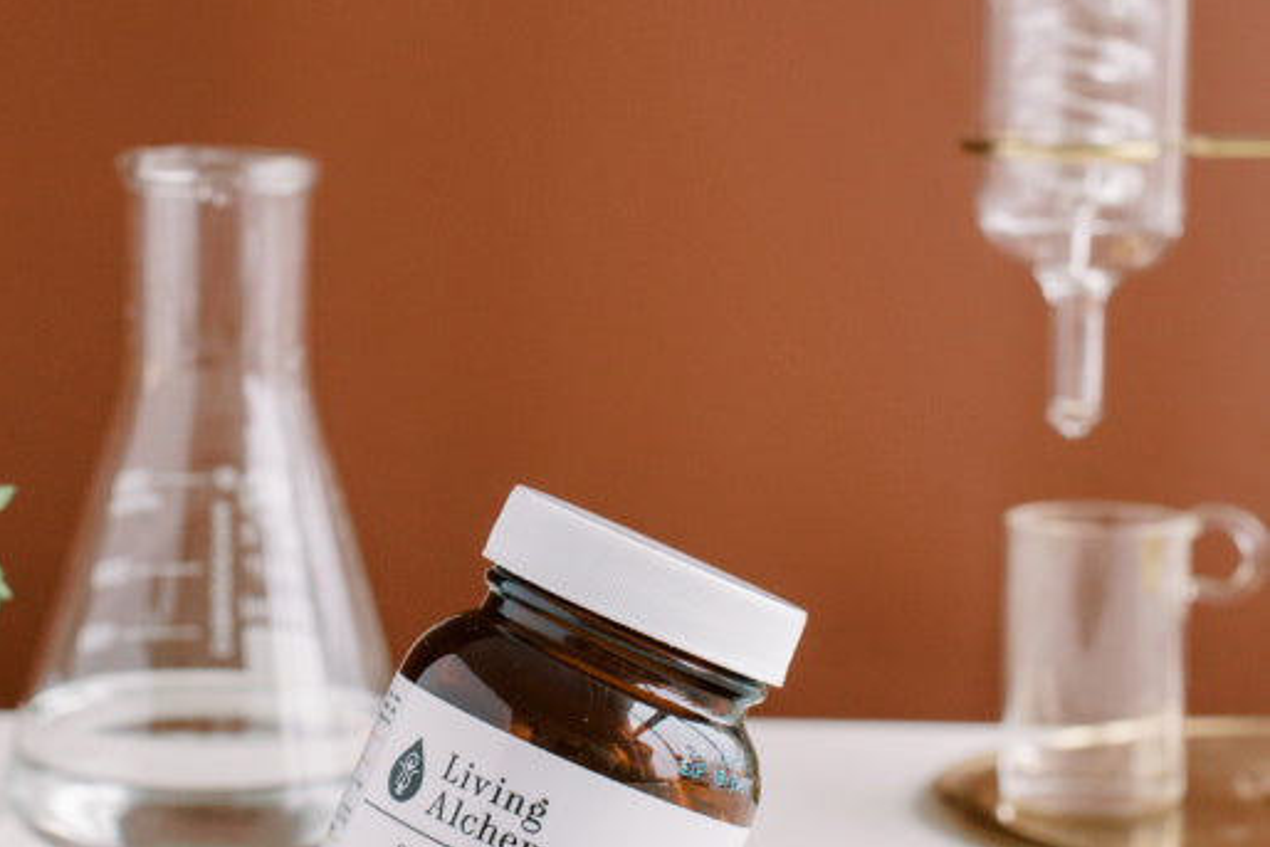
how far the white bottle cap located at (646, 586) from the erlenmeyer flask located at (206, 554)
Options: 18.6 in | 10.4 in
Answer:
10.4 in
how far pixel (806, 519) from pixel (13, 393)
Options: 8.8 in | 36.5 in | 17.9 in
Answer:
8.8 in
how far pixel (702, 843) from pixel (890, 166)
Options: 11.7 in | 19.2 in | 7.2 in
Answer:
19.2 in
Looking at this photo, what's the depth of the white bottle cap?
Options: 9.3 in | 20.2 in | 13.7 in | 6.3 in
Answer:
20.2 in
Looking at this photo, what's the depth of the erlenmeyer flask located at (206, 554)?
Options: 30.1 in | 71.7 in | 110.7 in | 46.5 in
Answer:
30.1 in
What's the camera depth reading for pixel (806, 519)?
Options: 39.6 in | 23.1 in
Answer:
39.6 in
